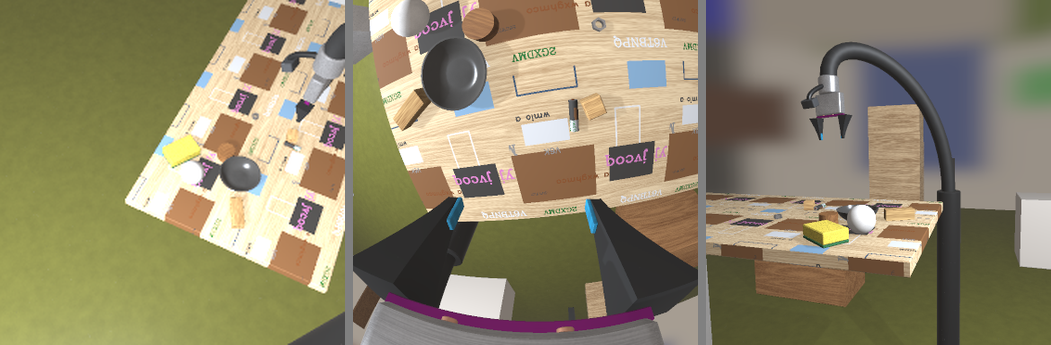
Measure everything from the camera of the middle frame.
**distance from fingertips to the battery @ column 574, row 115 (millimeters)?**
213 mm.

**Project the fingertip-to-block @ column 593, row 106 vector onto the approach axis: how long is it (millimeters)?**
188 mm.

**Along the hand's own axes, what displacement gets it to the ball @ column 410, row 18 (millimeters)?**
Left: 179 mm; up: 166 mm; forward: 175 mm.

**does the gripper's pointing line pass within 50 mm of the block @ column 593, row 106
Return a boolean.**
False

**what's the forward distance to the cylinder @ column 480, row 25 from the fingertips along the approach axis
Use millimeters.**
198 mm.

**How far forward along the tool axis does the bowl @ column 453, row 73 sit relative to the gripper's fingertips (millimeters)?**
225 mm.

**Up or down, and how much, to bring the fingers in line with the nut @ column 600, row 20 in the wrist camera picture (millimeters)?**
Up: 147 mm.

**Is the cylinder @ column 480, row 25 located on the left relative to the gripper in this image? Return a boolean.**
True

